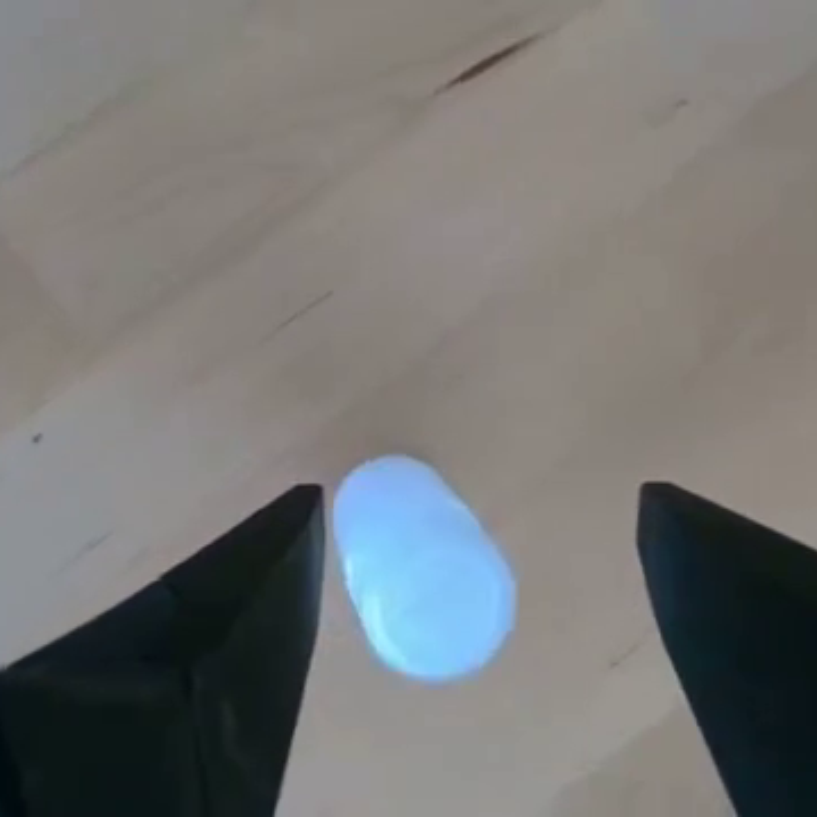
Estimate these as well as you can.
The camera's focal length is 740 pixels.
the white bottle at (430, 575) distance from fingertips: 3 cm.
